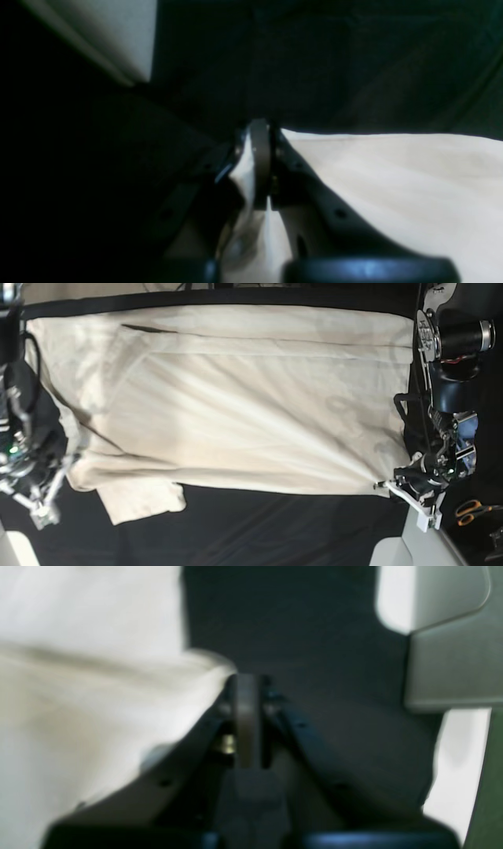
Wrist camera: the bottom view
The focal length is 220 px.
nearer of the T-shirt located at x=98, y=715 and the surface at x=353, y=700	T-shirt located at x=98, y=715
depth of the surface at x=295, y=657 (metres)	0.24
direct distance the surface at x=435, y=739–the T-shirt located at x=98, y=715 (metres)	0.42
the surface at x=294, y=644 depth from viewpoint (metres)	0.24
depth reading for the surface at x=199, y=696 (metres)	0.20
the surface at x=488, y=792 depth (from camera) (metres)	0.36
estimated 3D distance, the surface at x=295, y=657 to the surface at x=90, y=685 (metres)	0.19
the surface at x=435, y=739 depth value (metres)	0.32
